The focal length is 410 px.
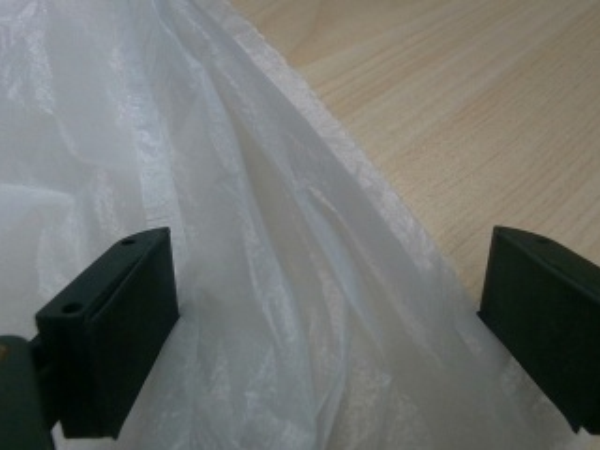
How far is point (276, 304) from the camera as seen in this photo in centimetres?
8.9

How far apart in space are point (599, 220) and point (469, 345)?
0.068 meters

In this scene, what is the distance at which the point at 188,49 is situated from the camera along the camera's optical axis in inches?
5.95

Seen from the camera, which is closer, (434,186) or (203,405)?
(203,405)

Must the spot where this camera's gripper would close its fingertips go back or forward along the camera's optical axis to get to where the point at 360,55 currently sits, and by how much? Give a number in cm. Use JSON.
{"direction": "forward", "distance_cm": 4.0}

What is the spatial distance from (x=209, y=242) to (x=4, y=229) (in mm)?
62

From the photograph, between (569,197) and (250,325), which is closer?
(250,325)

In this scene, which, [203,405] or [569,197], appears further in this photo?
[569,197]

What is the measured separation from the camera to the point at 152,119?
0.134 m

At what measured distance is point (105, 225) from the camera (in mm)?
99

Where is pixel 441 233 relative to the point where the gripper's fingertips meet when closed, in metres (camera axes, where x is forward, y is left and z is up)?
(0.002, -0.030, 0.004)

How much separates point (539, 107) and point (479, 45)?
35mm

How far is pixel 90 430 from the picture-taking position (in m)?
0.065

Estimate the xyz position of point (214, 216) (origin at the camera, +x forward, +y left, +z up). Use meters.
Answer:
(0.110, 0.023, 0.002)

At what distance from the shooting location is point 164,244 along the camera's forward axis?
8.4cm

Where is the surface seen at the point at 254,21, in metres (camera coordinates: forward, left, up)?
(0.161, 0.018, 0.081)

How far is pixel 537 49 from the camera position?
0.157m

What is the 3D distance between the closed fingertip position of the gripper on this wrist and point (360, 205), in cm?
1.6

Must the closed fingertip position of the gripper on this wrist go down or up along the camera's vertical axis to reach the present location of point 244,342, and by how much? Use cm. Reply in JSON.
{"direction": "down", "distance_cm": 1.8}

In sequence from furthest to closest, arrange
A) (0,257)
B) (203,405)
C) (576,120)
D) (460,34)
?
(460,34) → (576,120) → (0,257) → (203,405)

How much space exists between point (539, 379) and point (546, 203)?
0.065 meters

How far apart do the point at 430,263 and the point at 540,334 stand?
0.036 meters

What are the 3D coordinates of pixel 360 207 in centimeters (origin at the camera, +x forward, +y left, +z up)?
(11.8, -1.8, 0.5)

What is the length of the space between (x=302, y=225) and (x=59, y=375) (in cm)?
6.7

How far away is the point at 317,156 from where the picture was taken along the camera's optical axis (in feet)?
0.418

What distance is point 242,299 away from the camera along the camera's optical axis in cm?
8.9

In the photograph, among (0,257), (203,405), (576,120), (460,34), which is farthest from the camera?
(460,34)
